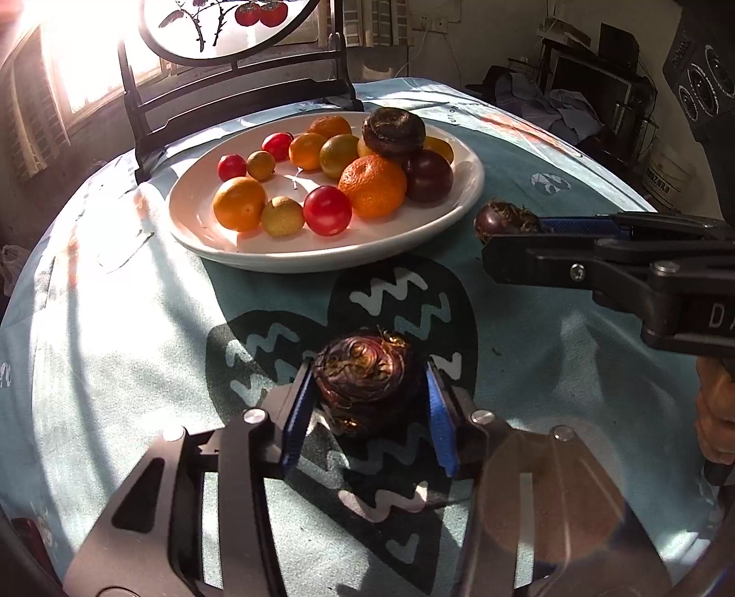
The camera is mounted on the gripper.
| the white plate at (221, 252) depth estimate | 12.5 cm |
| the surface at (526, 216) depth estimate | 10.1 cm |
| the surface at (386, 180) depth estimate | 16.4 cm |
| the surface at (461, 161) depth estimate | 21.3 cm |
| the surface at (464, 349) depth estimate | 13.3 cm |
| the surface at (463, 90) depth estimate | 100.5 cm |
